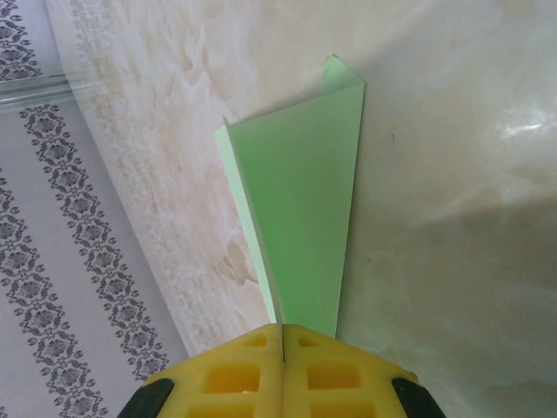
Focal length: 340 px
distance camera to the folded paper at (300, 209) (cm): 10.0
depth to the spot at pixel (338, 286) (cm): 11.1
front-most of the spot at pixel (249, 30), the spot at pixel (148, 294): spot at pixel (249, 30)
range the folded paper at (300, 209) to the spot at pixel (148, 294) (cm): 68.6
